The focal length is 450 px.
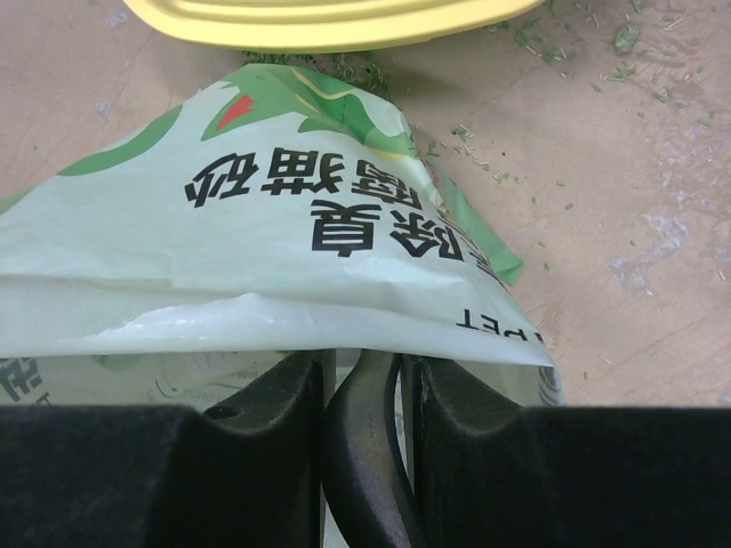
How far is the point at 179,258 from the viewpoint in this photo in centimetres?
13.9

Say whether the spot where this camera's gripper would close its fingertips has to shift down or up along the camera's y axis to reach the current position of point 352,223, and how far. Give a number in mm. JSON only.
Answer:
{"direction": "up", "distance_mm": 33}

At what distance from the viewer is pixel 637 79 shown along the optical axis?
0.949ft

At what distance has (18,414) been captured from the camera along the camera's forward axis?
35 millimetres

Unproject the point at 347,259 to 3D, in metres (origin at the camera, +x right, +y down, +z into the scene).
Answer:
(-0.007, -0.006, 0.127)

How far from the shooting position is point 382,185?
156mm

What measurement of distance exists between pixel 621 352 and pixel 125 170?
323 mm

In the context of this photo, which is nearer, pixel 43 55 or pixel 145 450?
pixel 145 450

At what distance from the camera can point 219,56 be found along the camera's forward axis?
13.13 inches

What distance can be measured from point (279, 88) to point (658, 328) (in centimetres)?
29.1

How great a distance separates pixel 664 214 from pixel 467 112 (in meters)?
0.149

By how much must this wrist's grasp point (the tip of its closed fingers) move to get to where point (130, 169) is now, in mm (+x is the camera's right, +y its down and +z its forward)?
(-96, -60, 29)

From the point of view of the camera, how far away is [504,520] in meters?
0.048

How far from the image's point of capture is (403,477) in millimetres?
85

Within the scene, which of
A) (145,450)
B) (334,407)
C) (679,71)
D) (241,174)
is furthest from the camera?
(679,71)

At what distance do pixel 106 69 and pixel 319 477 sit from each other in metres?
0.385

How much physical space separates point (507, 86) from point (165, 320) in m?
0.281

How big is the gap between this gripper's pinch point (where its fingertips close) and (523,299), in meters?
0.205

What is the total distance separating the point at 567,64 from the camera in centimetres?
29.5

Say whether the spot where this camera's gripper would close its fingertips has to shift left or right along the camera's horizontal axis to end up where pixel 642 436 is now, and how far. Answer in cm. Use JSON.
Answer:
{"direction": "right", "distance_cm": 2.1}

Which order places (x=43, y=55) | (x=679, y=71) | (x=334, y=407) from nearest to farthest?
(x=334, y=407)
(x=679, y=71)
(x=43, y=55)

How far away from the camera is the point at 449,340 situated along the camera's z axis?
109 millimetres

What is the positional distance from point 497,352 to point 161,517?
90mm

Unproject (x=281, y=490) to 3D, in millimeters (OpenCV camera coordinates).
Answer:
(-13, 29, 61)

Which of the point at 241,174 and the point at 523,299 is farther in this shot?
the point at 523,299

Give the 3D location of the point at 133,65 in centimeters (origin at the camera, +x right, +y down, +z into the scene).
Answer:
(-18.8, -16.8, 34.6)

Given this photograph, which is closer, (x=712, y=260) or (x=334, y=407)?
(x=334, y=407)
